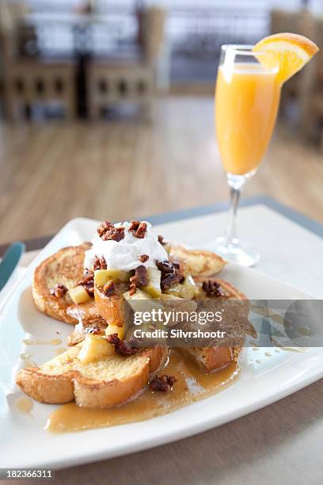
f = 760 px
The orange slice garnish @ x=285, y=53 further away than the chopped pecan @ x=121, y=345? Yes
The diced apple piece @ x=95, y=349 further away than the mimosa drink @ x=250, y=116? No
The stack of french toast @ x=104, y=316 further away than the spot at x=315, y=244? No
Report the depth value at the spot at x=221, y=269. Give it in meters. Roughly 0.665 m
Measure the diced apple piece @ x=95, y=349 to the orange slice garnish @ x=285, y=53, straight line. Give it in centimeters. Roughly 34.9 cm
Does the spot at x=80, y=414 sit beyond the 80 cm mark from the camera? No
